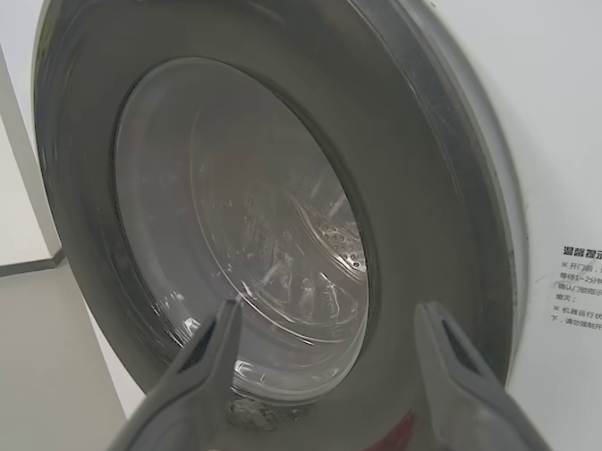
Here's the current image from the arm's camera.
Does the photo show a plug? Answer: nope
